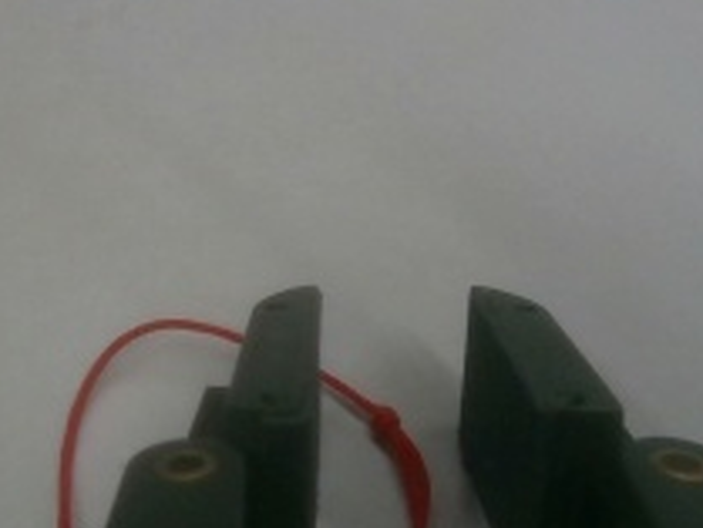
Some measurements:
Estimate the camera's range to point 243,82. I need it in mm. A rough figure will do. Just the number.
155
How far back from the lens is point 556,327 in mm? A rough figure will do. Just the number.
87
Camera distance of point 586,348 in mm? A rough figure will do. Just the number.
122
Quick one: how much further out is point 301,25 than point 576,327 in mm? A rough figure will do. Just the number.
40
